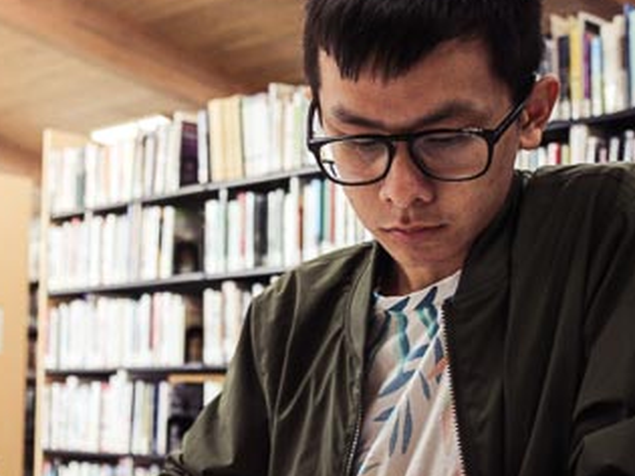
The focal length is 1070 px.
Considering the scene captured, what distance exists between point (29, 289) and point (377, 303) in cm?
461

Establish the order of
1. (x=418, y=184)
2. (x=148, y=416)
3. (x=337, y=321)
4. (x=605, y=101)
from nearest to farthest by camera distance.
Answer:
(x=418, y=184) < (x=337, y=321) < (x=605, y=101) < (x=148, y=416)

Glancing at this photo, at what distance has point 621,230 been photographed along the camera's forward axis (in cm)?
103

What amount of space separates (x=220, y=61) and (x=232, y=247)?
3.38m

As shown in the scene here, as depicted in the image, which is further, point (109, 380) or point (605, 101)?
point (109, 380)

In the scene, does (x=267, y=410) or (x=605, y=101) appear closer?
(x=267, y=410)

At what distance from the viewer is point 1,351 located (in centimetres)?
531

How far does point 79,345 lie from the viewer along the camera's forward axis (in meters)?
4.78

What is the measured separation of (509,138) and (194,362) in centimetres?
336

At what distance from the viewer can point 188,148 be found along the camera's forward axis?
446cm

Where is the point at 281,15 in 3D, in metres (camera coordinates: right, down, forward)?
(-0.22, -1.36, 6.60)

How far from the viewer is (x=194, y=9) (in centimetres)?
663

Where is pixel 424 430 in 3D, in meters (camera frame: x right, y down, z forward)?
(0.11, 0.20, 1.10)

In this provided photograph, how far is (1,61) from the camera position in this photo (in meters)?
7.59

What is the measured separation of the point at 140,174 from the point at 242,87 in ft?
9.62

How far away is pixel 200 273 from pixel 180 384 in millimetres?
456

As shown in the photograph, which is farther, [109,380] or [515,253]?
[109,380]

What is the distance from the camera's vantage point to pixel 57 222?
5.07 metres

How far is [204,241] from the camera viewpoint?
14.2 ft

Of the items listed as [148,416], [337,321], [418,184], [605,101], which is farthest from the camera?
[148,416]

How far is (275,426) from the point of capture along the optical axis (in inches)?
47.8

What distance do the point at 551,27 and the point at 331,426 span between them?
2.70 m

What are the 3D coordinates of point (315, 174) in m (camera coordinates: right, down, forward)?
(-0.01, -0.23, 3.97)
